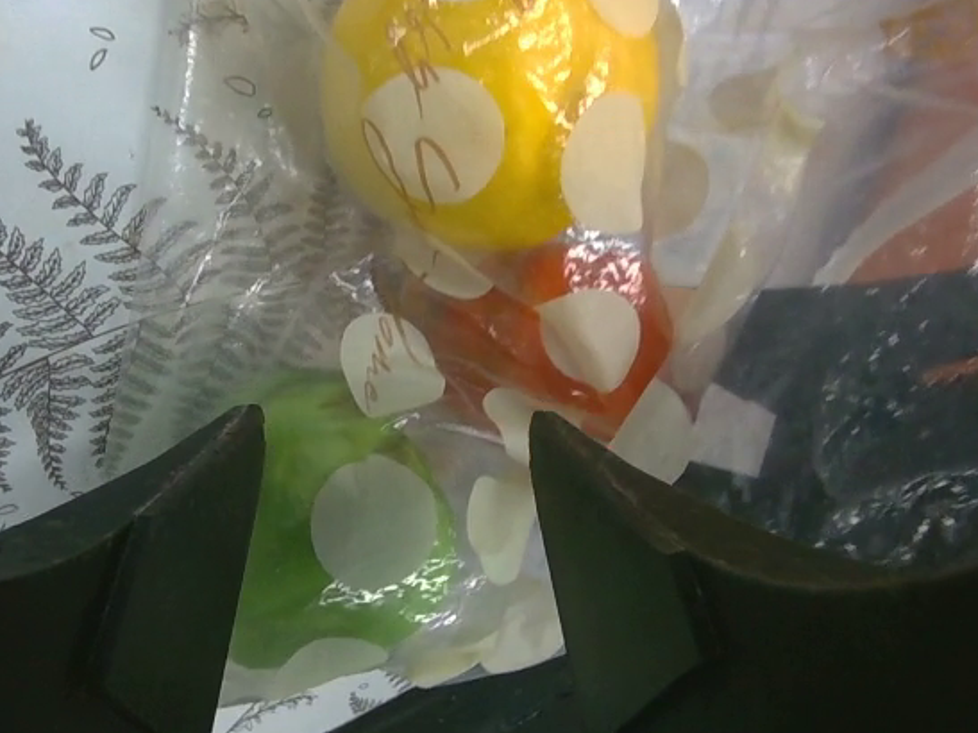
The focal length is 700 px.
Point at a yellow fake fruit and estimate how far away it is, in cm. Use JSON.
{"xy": [489, 115], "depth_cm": 13.4}
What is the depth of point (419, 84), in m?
0.134
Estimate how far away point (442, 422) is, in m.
0.165
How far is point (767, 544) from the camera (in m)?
0.079
